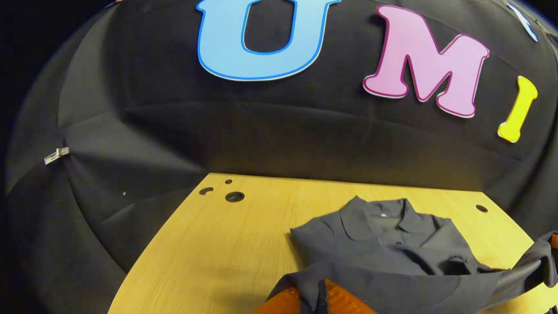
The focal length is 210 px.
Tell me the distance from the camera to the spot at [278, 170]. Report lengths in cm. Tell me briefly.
It's 65 cm away.
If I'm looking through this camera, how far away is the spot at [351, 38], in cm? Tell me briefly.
About 39 cm from the camera.
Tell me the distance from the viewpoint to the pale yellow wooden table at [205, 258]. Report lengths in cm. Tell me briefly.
Somewhere near 33 cm.
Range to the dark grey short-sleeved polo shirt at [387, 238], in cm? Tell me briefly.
I'd estimate 38 cm.
